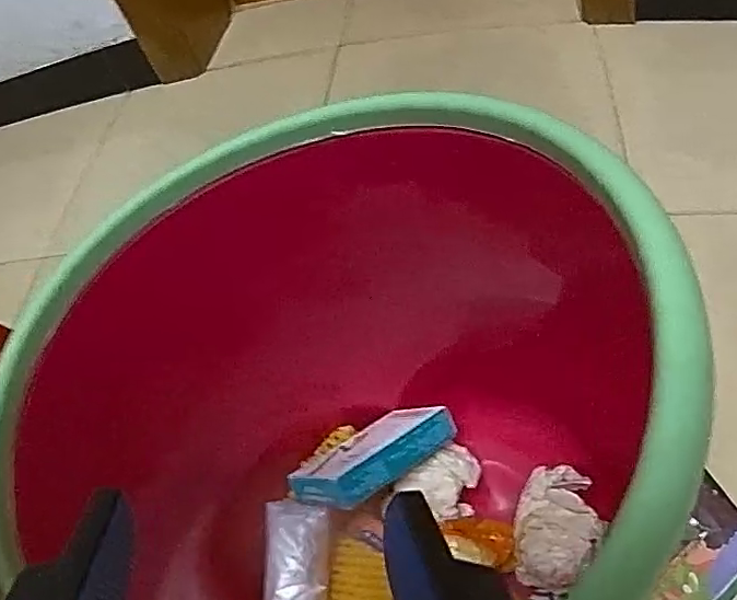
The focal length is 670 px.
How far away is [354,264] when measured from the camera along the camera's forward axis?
0.317 meters

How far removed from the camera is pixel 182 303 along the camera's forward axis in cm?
29.8

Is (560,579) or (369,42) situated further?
(369,42)

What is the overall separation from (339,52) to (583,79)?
476 millimetres

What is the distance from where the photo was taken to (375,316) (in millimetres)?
344

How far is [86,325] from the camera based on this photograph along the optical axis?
263 mm

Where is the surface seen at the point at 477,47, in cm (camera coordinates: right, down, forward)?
(20.7, -45.2, 114.9)

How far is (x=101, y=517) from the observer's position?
98 mm

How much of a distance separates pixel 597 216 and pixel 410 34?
1.128 metres

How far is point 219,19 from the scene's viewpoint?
1398 millimetres

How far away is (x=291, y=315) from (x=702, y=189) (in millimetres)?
739

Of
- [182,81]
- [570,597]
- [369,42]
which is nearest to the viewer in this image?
[570,597]

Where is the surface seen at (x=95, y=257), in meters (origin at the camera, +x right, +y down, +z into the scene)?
(-0.113, -0.018, 0.263)

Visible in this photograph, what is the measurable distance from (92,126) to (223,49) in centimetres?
33.3

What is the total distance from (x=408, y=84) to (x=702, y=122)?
0.502 metres

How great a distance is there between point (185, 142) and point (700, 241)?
2.955ft

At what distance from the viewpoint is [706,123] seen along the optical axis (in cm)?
91.4

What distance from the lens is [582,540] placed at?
31.9 centimetres

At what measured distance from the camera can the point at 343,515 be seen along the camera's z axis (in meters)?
0.353

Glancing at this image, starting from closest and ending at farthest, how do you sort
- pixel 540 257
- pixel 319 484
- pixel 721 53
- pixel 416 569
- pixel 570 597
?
pixel 416 569 → pixel 570 597 → pixel 540 257 → pixel 319 484 → pixel 721 53

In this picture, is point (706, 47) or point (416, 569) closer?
point (416, 569)

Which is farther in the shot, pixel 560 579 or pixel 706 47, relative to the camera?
pixel 706 47

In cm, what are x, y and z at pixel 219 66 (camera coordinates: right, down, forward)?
(-30.2, -49.7, 133.8)
